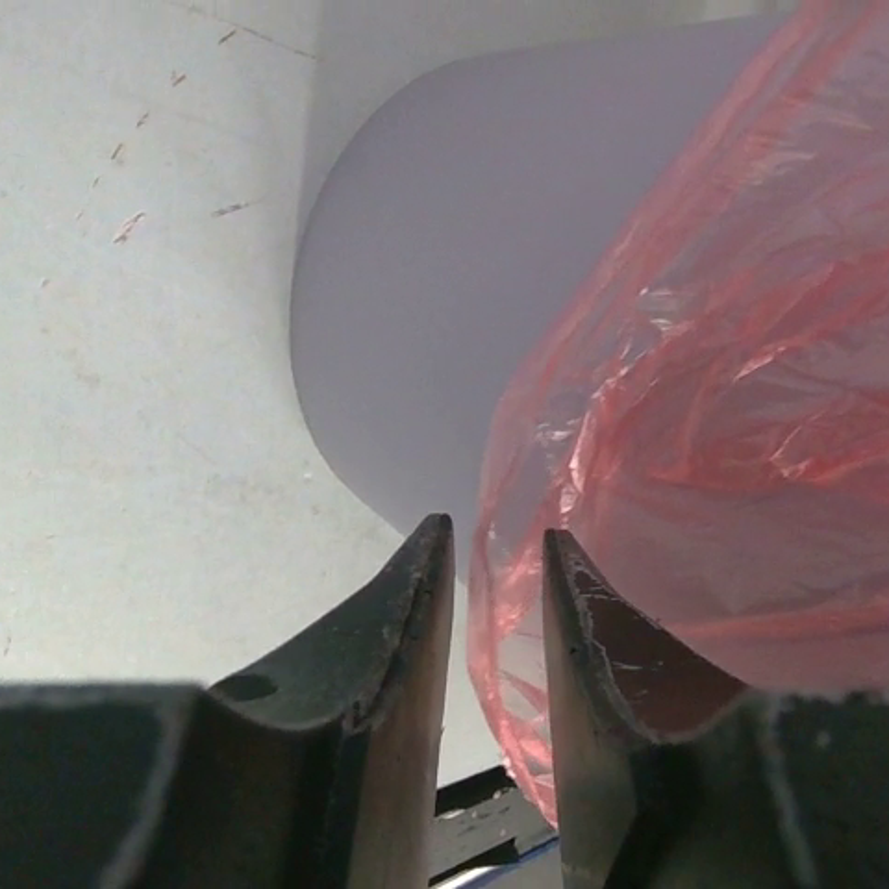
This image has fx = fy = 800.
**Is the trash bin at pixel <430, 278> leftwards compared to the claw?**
yes

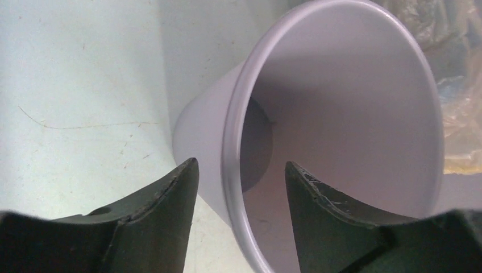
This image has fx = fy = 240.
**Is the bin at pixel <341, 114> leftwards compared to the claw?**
no

